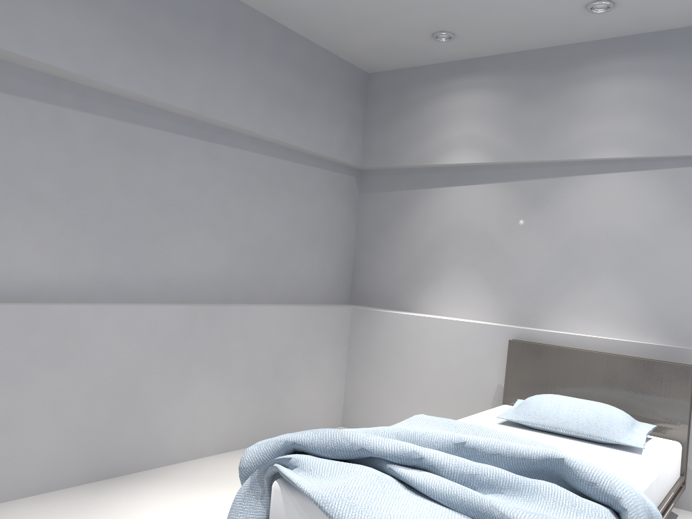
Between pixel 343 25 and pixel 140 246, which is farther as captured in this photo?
pixel 343 25

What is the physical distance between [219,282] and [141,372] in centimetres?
79

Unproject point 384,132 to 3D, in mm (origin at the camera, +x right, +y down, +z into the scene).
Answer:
(296, -982, 4646)

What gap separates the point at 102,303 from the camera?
10.3 feet

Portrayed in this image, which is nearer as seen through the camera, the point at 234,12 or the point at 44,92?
the point at 44,92

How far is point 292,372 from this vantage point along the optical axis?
13.4 feet

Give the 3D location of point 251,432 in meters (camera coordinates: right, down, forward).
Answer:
(-0.61, 1.10, 3.83)

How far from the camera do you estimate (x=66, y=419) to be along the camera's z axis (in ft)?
9.58

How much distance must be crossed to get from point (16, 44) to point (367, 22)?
205 cm

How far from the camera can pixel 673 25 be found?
3.47 metres

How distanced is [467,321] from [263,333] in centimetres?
137

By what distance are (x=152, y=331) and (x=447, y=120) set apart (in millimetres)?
2513

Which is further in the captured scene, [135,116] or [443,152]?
[443,152]

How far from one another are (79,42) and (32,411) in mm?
1741

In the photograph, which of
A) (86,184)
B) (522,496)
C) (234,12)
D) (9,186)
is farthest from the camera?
(234,12)

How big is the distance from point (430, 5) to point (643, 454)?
2647 mm

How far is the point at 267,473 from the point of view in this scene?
216 cm

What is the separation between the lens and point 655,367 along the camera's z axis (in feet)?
10.8

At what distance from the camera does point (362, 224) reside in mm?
4853

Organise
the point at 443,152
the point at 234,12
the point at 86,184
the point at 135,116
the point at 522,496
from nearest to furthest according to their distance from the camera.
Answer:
the point at 522,496 < the point at 86,184 < the point at 135,116 < the point at 234,12 < the point at 443,152

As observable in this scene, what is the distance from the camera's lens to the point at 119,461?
124 inches

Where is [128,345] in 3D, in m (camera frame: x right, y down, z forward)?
(-1.14, 0.45, 3.15)

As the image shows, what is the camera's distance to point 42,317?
2808 millimetres
